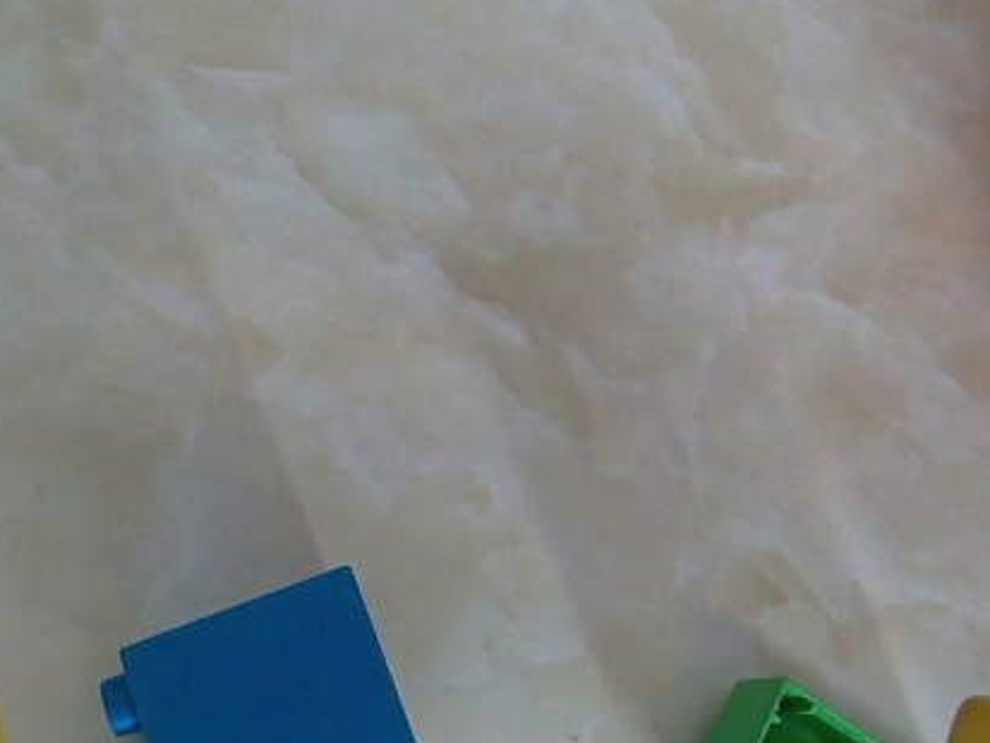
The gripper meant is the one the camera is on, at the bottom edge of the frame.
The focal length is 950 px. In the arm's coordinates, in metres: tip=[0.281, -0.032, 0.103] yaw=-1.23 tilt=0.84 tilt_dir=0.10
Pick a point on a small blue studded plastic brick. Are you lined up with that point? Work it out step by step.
Small blue studded plastic brick: at (267, 701)
Where the gripper would land if it went straight down: (373, 739)
Gap right in the picture ≈ -0.016 m
Gap up in the picture ≈ 0.006 m
Picture right, in the arm's axes = (cos(yaw), sin(yaw)) = (cos(-1.23), sin(-1.23)) = (0.334, -0.942)
Picture up, in the arm's axes = (-sin(yaw), cos(yaw)) = (0.942, 0.334)
Move = gap right × picture right + gap up × picture up = -0.016 × (0.334, -0.942) + 0.006 × (0.942, 0.334) = (0.000, 0.017) m
Goal = tip + move = (0.281, -0.032) + (0.000, 0.017) = (0.281, -0.015) m
Length of the move = √(0.000² + 0.017²) = 0.017 m
Lined up (within 0.02 m)? 0.017 < 0.02, so yes
